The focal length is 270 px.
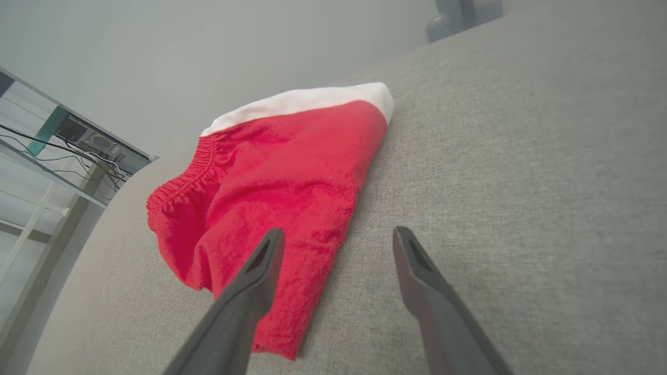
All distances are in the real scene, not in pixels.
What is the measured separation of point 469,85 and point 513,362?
5.98 inches

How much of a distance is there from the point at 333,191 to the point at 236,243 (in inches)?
2.49

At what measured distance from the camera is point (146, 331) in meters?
0.211

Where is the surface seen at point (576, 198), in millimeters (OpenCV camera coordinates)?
(100, 5, 108)

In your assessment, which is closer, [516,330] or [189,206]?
[516,330]

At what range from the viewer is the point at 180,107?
70.8 cm

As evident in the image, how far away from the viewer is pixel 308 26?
48.1 cm

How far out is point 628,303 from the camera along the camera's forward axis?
0.277 feet

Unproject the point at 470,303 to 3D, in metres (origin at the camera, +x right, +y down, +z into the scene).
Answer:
(0.055, 0.047, 0.108)

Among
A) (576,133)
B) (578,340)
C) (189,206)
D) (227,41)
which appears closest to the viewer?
(578,340)

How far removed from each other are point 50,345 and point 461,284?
488mm

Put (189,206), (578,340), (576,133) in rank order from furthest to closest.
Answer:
(189,206) > (576,133) > (578,340)

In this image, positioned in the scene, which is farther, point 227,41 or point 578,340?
point 227,41

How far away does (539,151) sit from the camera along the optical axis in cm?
12.6

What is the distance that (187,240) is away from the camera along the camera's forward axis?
0.183 metres

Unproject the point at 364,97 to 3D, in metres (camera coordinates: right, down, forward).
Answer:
(0.019, -0.057, 0.169)

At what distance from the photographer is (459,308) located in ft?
0.224

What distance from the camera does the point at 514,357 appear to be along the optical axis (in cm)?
9.3

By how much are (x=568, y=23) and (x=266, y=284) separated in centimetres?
22.8

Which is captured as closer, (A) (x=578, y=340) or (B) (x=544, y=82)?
(A) (x=578, y=340)

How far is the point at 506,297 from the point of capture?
0.338 ft

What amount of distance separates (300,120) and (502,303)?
15.1 centimetres

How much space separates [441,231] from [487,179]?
0.035 m
